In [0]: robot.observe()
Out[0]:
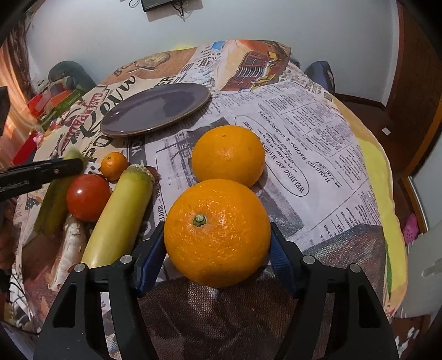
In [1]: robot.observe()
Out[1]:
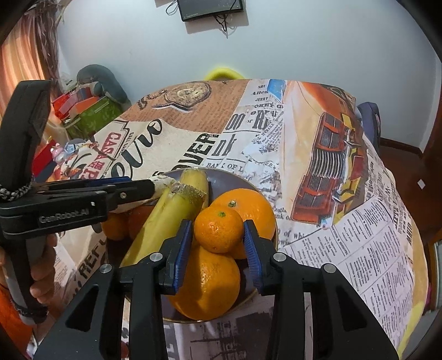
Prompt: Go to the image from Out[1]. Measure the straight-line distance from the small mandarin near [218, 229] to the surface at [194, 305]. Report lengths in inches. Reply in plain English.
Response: Roughly 2.2 inches.

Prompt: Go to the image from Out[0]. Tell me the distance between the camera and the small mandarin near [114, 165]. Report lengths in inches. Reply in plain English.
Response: It's 6.4 inches away.

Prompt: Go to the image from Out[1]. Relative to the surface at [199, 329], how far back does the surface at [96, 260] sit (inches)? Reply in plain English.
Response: Depth difference is 2.1 inches.

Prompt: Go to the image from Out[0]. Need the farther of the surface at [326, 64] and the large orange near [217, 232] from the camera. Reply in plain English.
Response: The surface at [326, 64] sits farther back.

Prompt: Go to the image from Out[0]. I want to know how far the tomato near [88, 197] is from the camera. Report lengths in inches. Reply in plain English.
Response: 4.7 inches.

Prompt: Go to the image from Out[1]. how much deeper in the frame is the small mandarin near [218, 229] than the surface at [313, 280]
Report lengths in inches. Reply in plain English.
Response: Roughly 1.8 inches farther from the camera.

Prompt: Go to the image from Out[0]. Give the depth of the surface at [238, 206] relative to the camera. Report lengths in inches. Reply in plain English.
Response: The surface at [238, 206] sits about 3.4 inches away.

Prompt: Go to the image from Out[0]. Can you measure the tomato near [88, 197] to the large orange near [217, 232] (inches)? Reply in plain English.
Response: It's about 4.7 inches.

